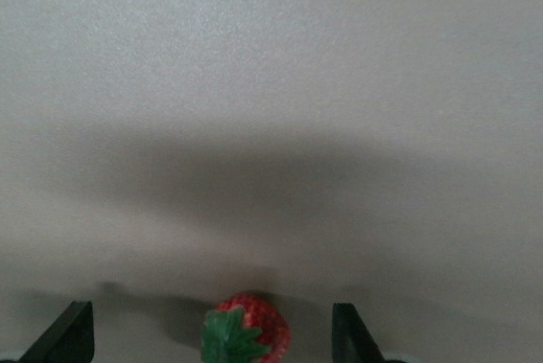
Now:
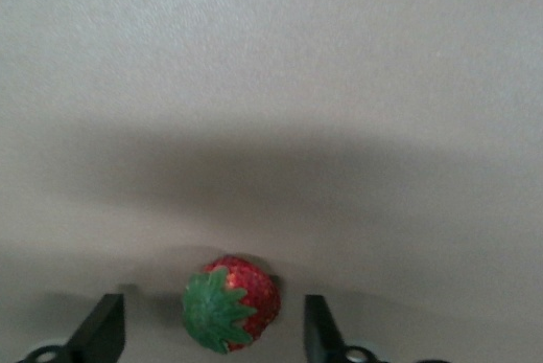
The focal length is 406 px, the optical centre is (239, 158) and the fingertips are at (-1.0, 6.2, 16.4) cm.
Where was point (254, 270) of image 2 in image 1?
[268, 309]
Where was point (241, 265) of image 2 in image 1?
[256, 304]
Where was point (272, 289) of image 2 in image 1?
[284, 324]
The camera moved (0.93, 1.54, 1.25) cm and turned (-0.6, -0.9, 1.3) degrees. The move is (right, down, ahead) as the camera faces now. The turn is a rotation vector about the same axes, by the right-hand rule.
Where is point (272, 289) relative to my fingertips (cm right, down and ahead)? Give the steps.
Same point in image 1: (284, 324)
Lens distortion: small
With the camera's turn undone = (284, 324) rotated by (0.6, 0.9, -1.3) degrees = (294, 318)
Disparity in y = 318 - 289 = 29 px
Pixels from centre = 318 - 158 = 160 px
Depth = (focal length * move down - pixels from centre * move ahead) / disparity = (406 * 1.54 - 160 * 1.25) / 29 = (625.24 - 200) / 29 = 425.24 / 29 = 14.7 cm
Right of the camera = (x - centre x) * depth / focal length = (272 - 239) * 14.7 / 406 = 1.2 cm
Down from the camera = (y - centre y) * depth / focal length = (289 - 158) * 14.7 / 406 = 4.7 cm
Offset = (right, down, depth) - fingertips = (1.2, 4.7, 14.7) - (-1.0, 6.2, 16.4) = (2.2, -1.5, -1.7) cm
Is that point where the fingertips would close? maybe
